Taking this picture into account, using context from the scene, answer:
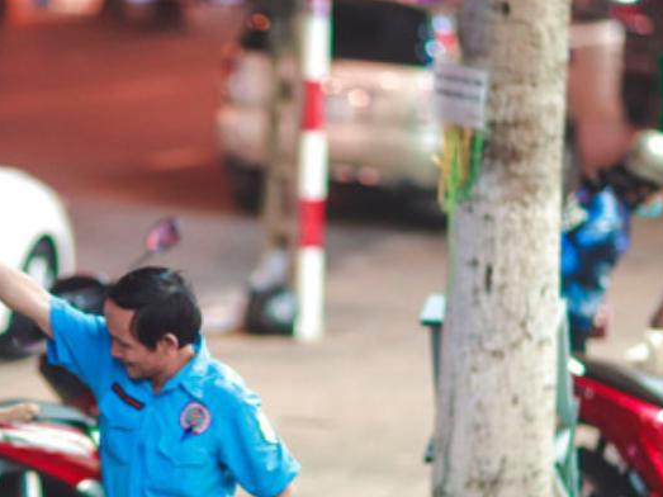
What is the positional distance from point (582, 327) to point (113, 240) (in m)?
16.5

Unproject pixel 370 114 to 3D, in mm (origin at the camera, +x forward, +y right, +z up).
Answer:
(35574, 298, 1015)

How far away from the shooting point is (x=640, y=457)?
51.9ft

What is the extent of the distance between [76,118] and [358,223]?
1427 cm

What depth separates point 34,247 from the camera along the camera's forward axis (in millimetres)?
25965

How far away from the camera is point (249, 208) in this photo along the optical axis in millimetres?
37599

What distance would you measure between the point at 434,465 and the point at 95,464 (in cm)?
104

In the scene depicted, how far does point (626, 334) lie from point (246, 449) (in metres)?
17.0

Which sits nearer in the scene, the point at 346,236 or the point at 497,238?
the point at 497,238

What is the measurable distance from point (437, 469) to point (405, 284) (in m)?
16.8

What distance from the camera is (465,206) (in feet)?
46.0

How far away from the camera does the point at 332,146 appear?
35906mm

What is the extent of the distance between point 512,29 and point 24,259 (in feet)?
39.6

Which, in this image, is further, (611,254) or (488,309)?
(611,254)

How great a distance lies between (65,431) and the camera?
47.7 feet

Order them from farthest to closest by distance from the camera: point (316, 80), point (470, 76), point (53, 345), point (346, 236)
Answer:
point (346, 236) → point (316, 80) → point (470, 76) → point (53, 345)

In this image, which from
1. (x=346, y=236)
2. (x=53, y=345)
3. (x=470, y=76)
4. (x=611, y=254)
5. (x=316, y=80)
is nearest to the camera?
(x=53, y=345)

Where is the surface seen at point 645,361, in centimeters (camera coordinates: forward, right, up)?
(1638, 110, -40)

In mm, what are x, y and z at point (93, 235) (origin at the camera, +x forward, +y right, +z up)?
(34124, -1739, 98)

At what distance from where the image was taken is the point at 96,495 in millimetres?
14725

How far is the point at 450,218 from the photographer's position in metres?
14.2

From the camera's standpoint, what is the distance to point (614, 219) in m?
17.2

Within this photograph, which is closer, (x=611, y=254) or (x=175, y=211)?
(x=611, y=254)
